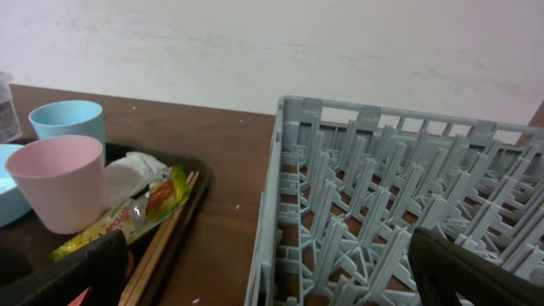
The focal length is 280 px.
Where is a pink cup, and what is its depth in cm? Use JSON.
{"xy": [55, 167], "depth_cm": 28.9}
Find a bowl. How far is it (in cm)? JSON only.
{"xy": [14, 204], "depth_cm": 27.7}
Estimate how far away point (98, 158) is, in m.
0.265
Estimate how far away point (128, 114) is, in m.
0.546
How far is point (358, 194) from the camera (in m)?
0.335
